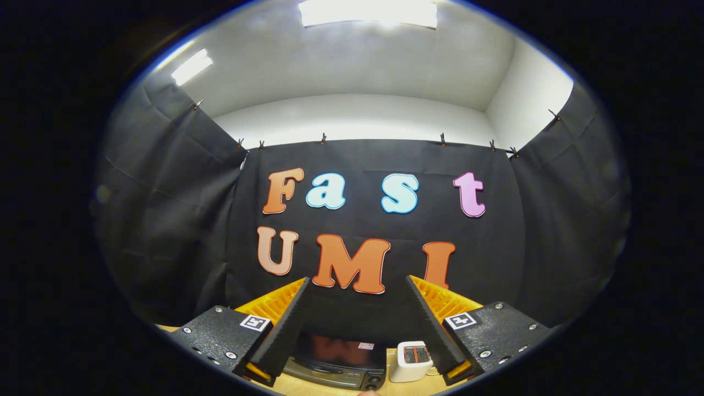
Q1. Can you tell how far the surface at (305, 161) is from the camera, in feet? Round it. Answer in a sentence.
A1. I'd say 4 feet.

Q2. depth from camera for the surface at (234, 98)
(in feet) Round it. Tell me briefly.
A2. Roughly 6 feet.

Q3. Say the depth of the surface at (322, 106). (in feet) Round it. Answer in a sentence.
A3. It's 7 feet away.

